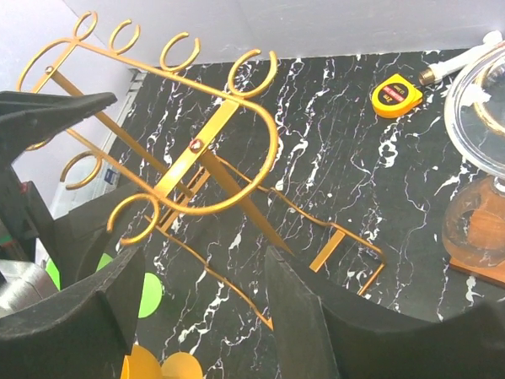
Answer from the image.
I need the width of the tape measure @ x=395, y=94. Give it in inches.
2.3 in wide.
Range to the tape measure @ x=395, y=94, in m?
That's 0.518 m.
